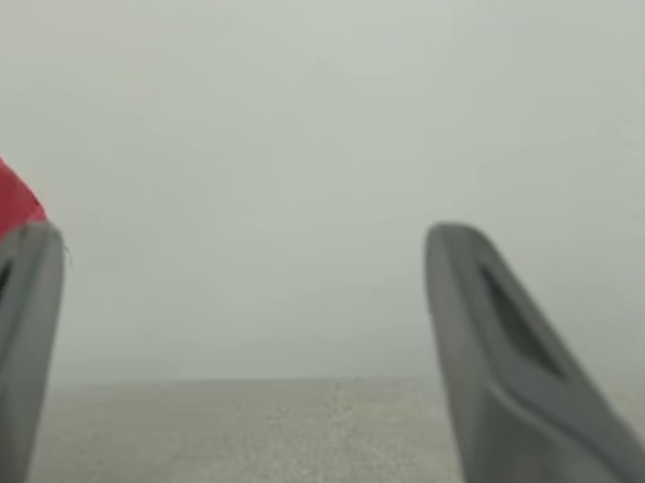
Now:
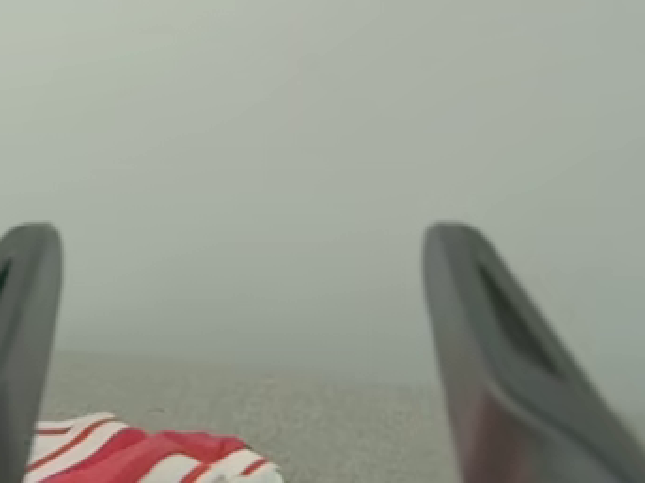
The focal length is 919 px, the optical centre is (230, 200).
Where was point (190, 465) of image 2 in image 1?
hidden
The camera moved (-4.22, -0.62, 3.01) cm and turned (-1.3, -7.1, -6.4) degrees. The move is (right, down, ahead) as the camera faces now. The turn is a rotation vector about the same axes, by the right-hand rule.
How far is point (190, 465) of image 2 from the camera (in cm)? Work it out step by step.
Match in image 1: hidden, so can't triangulate
Depth ≈ 29.9 cm
